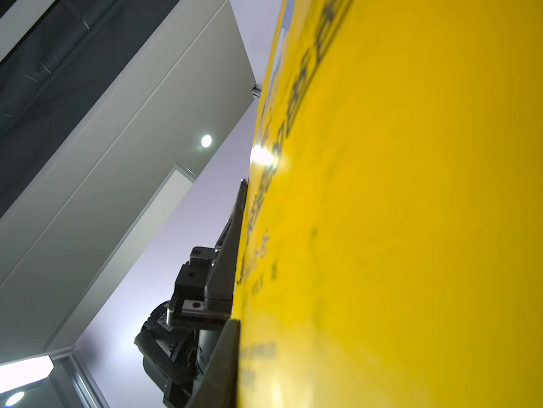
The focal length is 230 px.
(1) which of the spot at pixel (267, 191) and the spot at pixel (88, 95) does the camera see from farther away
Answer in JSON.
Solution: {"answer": "spot at pixel (88, 95)"}
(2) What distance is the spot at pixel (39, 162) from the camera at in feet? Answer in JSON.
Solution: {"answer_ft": 4.2}
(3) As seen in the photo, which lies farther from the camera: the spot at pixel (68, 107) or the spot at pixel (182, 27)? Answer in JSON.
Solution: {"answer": "spot at pixel (182, 27)"}
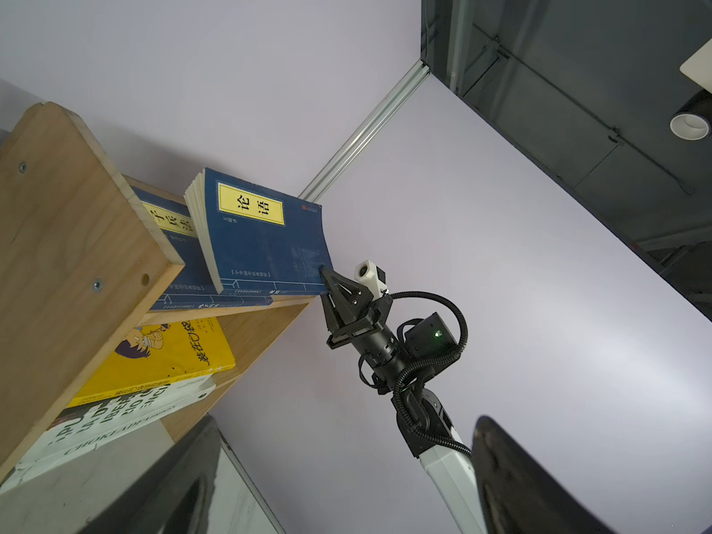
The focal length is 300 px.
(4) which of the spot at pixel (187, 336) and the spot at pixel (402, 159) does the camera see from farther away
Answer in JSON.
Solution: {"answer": "spot at pixel (402, 159)"}
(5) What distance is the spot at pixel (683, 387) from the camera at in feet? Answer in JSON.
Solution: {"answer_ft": 1.9}
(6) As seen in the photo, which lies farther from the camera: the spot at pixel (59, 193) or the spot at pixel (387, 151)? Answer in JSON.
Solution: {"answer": "spot at pixel (387, 151)"}
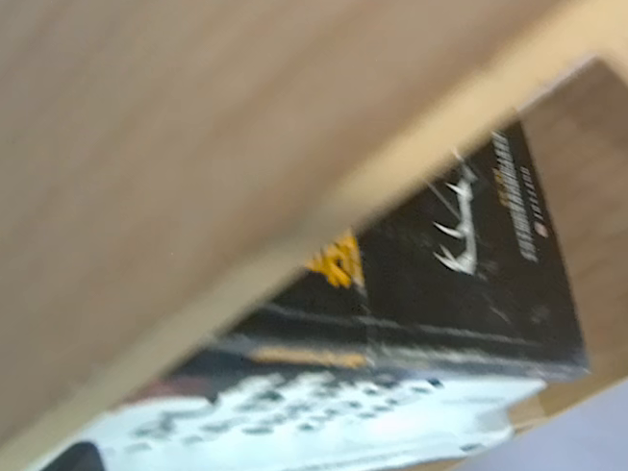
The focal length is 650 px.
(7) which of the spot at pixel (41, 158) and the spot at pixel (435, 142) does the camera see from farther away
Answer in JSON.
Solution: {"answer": "spot at pixel (41, 158)"}
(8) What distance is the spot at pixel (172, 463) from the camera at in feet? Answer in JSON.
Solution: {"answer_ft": 0.7}
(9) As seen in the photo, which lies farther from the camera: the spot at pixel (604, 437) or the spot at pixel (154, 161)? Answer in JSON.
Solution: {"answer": "spot at pixel (604, 437)"}
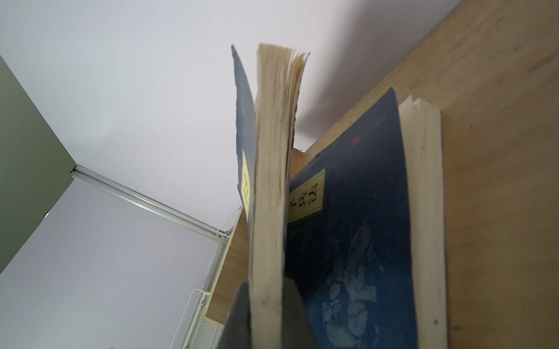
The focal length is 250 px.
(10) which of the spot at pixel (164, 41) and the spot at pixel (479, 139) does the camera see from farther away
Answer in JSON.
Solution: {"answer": "spot at pixel (164, 41)"}
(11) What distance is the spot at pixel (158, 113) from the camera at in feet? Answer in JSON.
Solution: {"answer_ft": 1.3}
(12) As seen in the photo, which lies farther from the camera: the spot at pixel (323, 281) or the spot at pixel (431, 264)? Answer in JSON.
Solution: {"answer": "spot at pixel (323, 281)"}
